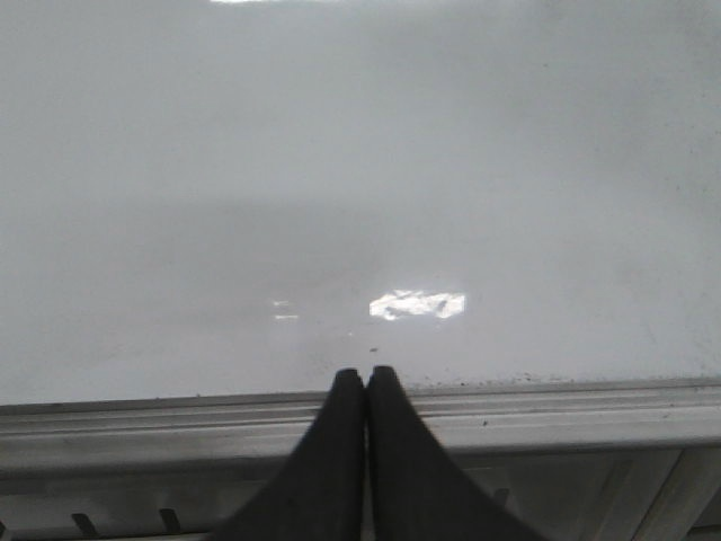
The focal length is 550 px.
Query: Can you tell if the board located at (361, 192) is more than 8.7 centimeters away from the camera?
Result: yes
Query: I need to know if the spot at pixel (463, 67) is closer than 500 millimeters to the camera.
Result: yes
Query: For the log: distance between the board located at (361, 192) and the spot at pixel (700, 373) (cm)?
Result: Approximately 11.9 centimeters.
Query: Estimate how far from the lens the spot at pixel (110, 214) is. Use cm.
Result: Close to 18.3 centimeters.
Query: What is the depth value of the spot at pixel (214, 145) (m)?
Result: Around 0.185 meters.
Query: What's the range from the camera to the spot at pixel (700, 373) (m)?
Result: Around 0.170 meters.
